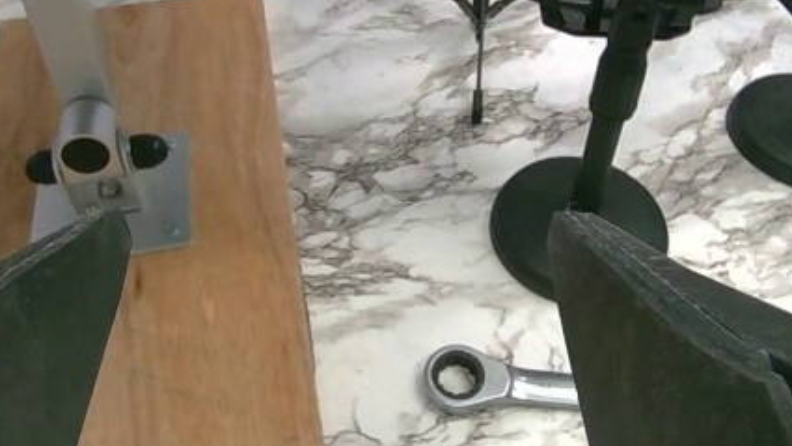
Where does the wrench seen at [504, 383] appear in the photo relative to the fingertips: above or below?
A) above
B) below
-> B) below
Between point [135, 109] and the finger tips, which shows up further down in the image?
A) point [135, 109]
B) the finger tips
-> B) the finger tips
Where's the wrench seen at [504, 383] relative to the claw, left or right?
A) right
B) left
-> A) right
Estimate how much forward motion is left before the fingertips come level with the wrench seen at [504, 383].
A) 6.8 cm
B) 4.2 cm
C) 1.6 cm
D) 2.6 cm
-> A) 6.8 cm
